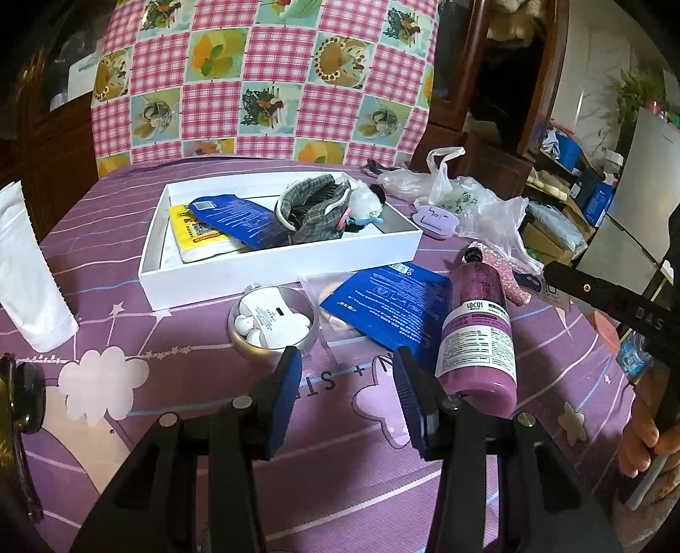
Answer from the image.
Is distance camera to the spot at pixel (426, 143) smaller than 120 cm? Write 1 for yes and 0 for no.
1
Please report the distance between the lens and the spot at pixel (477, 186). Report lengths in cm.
34.9 cm
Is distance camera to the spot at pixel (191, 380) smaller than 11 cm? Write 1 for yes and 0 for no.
0
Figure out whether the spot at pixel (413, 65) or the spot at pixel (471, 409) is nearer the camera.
The spot at pixel (471, 409)
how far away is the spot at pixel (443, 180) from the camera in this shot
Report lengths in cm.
37.5 cm
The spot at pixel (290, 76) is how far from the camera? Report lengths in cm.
37.8 cm
